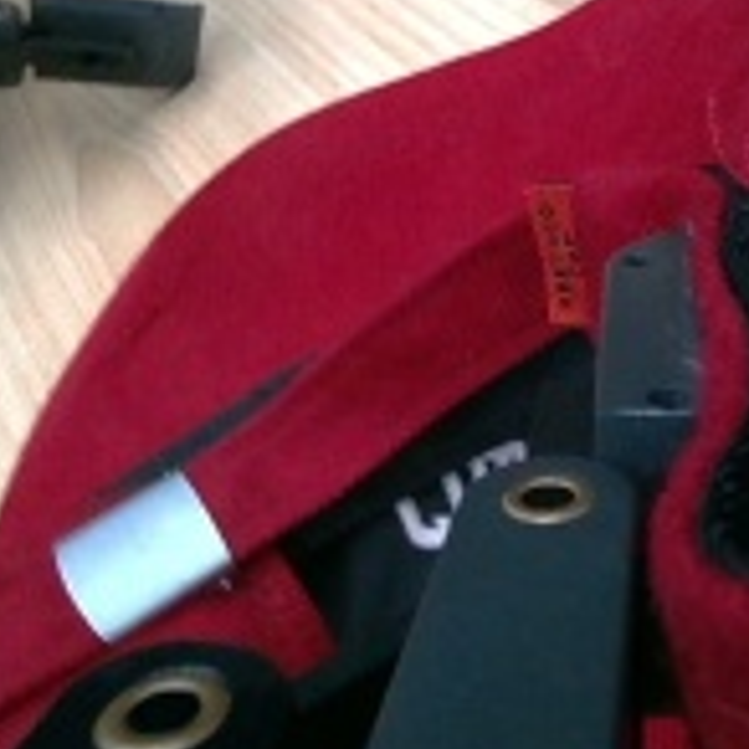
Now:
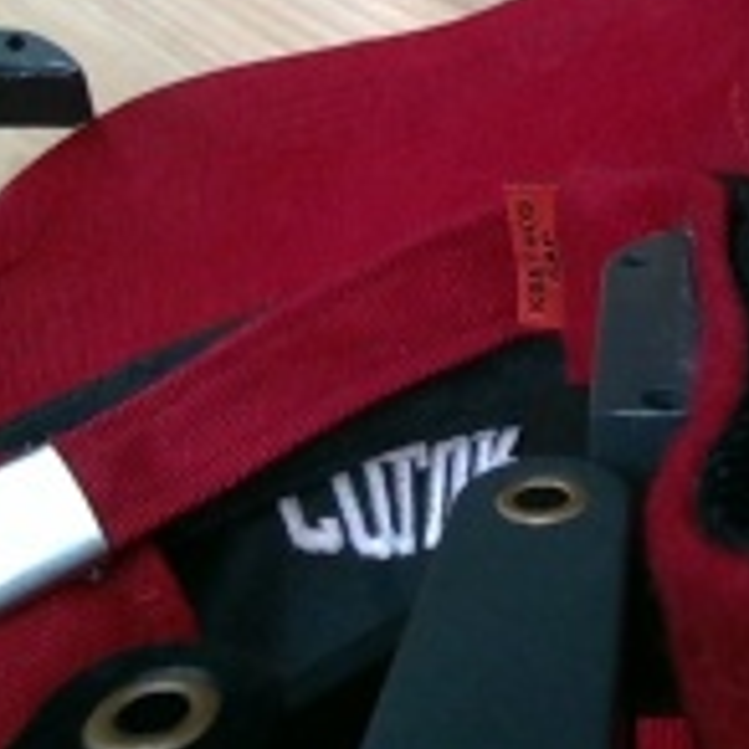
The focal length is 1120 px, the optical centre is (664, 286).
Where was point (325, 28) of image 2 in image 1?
[438, 34]
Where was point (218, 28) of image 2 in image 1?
[320, 22]
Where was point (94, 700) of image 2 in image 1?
on the gripper
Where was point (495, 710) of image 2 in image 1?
on the gripper
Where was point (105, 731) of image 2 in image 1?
on the gripper
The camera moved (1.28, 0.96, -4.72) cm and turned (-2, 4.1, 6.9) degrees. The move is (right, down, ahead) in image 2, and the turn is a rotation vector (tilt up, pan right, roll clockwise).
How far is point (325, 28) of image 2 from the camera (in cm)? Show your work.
In image 1: (438, 34)
Lens distortion: small
Without the rotation = (438, 34) rotated by (2, -4.1, -6.9) degrees = (319, 22)
Parallax in x = 319 − 325 = -6 px, too small to triangulate
Depth ≈ 32.3 cm
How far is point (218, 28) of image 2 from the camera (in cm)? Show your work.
In image 1: (320, 22)
Lens distortion: small
Without the rotation = (320, 22) rotated by (2, -4.1, -6.9) degrees = (194, 23)
Parallax in x = 194 − 218 = -24 px
Pixels from centre = 194 − 664 = -470 px
Depth = (focal length × move right − pixels from centre × move ahead) ÷ parallax = (1120 × 1.28 − (-470) × (-4.72)) ÷ (-24) = (1433.6 − 2218.4) ÷ (-24) = -784.8 ÷ (-24) = 32.7 cm
